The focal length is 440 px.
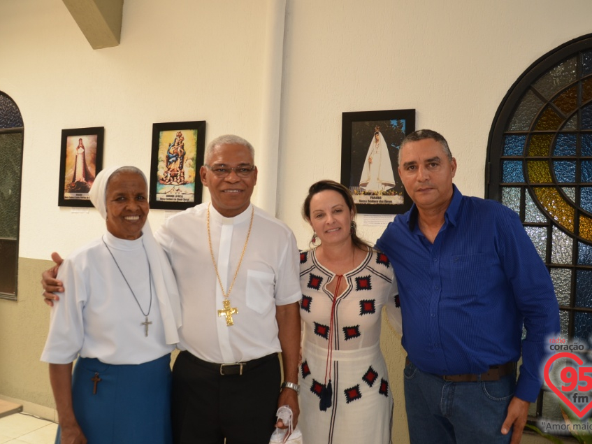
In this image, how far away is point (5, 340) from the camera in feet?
14.9

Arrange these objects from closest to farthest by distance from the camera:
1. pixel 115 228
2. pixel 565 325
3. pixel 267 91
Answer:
1. pixel 115 228
2. pixel 565 325
3. pixel 267 91

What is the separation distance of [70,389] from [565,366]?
260cm

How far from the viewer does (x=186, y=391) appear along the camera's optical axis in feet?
6.04

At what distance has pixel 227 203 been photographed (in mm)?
1917

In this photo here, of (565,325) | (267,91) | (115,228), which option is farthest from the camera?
(267,91)

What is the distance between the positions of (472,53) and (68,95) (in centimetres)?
359

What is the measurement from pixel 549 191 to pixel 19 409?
3.20 m

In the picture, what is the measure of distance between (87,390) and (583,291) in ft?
8.75

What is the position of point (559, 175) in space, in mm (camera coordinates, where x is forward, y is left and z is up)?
(2644, -1608, 281)

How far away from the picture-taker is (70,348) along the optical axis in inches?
64.4

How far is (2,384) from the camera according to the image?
4.55m

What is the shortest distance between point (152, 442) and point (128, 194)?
97 cm

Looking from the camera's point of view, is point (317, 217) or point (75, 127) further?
point (75, 127)

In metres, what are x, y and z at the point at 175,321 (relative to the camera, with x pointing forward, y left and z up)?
(1.83, 0.49, -0.41)

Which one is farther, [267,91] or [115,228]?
[267,91]

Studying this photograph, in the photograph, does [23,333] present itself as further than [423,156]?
Yes

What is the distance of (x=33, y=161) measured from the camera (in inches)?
175

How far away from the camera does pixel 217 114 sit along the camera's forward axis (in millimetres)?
3596

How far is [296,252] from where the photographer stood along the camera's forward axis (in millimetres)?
2085

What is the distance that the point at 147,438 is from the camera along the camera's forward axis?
1736 mm

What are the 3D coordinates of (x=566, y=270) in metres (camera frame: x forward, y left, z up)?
(2.64, -1.65, -0.30)

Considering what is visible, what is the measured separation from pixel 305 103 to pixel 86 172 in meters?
2.21
